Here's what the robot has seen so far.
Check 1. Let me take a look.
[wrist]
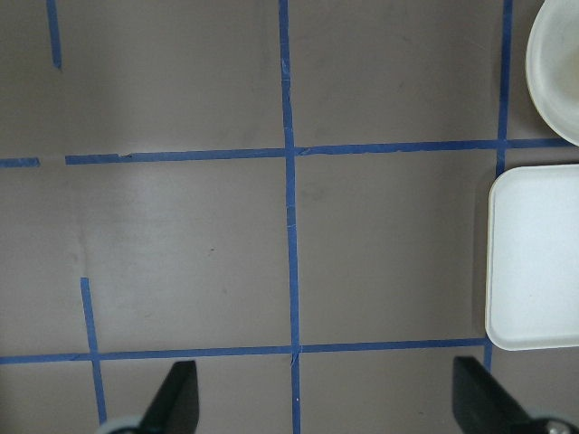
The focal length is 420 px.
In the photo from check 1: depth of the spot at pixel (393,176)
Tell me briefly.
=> Close to 47.7 cm.
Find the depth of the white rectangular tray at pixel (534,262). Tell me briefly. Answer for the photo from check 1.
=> The white rectangular tray at pixel (534,262) sits about 49.6 cm away.
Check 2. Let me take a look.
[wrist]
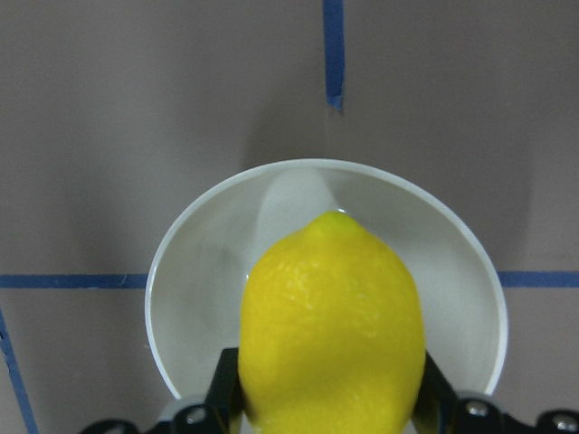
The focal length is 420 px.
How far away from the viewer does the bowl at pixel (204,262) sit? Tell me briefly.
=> 21.1 cm or so.
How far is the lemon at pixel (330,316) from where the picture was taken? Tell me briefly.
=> Around 12.4 cm.
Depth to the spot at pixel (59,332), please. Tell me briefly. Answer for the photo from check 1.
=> Depth: 51.0 cm.
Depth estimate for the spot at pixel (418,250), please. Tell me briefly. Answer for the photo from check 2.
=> Around 22.0 cm.
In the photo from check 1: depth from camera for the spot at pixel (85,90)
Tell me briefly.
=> It's 45.4 cm away.
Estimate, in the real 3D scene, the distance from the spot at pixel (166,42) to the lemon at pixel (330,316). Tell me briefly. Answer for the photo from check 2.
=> About 17.1 cm apart.
